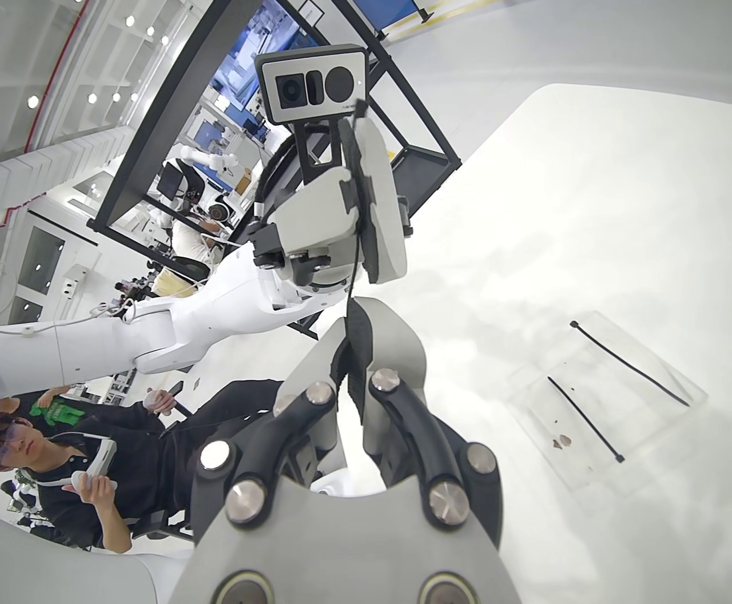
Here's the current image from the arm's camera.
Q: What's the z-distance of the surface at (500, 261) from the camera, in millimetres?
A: 344mm
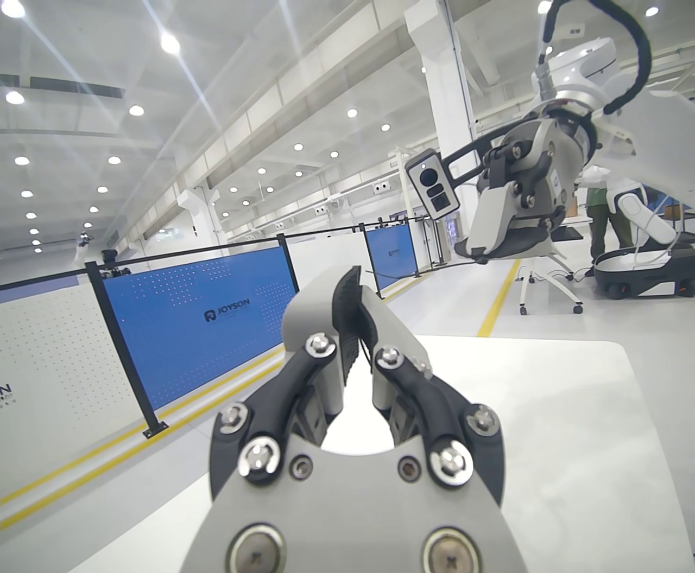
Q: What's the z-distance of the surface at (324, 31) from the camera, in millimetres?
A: 3990mm
